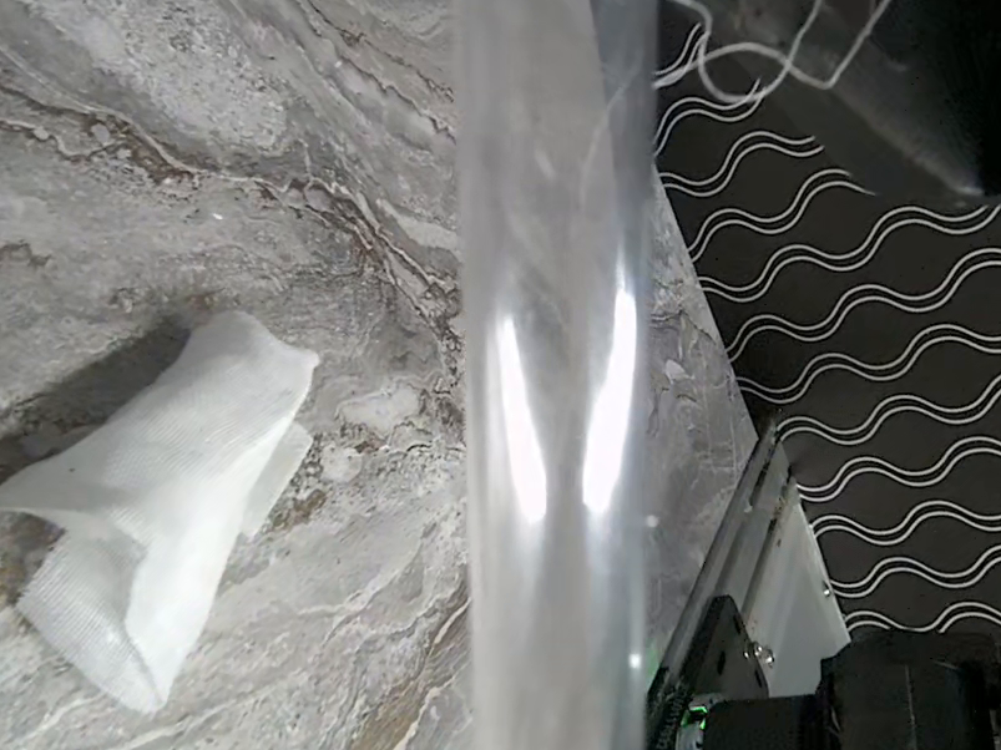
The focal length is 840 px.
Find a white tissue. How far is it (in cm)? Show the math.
Location: (175, 479)
Edges: (52, 646), (243, 314)
Apparent size = sqrt((243 - 52)^2 + (646 - 314)^2) = 383 px
Actual size ≈ 9.4 cm
Depth = focal length * actual size / apparent size = 840 * 9.4 / 383 = 20.6 cm
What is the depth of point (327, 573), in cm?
25.6
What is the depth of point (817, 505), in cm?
66.6
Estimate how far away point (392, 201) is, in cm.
32.7
